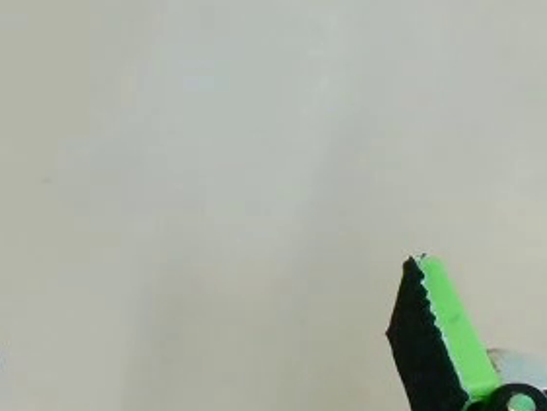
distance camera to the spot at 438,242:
382 mm
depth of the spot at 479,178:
380 mm
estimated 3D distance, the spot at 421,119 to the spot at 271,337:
144 mm
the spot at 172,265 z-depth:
389 mm
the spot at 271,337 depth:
388 mm
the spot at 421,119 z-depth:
380 mm
